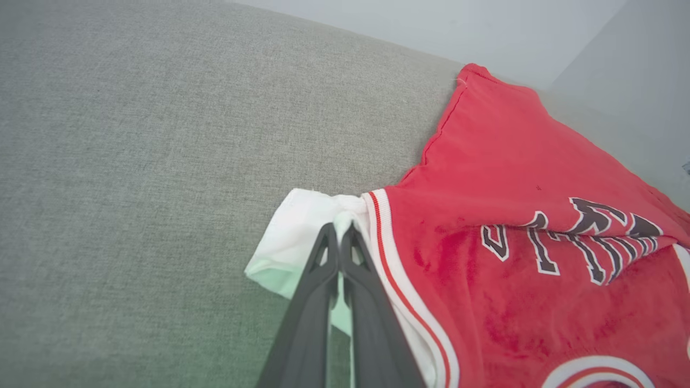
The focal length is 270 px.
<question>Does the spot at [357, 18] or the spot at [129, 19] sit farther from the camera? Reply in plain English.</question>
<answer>The spot at [357, 18] is more distant.</answer>
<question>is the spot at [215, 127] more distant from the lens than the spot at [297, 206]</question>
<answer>yes</answer>
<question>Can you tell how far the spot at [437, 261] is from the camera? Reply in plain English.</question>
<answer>I'd estimate 6.1 inches.</answer>
